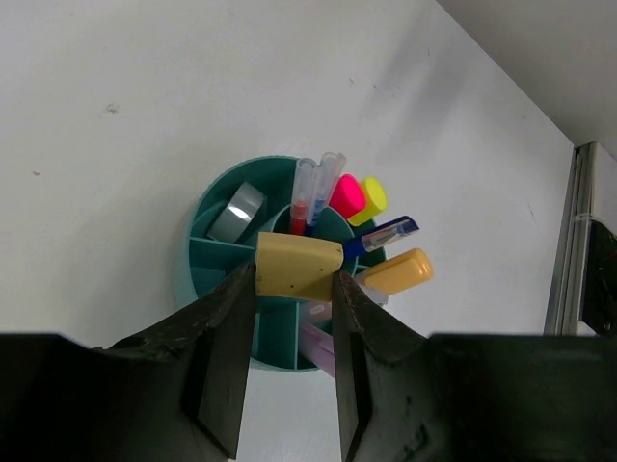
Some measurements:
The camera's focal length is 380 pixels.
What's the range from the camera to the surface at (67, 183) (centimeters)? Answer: The surface at (67, 183) sits about 28.9 cm away.
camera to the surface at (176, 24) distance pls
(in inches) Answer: Somewhere near 14.8 in.
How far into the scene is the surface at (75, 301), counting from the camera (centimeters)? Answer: Somewhere near 26.9 cm.
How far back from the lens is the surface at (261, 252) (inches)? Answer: The camera is 5.5 in from the surface at (261, 252).
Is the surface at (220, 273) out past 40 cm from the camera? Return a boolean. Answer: False
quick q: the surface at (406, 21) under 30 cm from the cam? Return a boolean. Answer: False
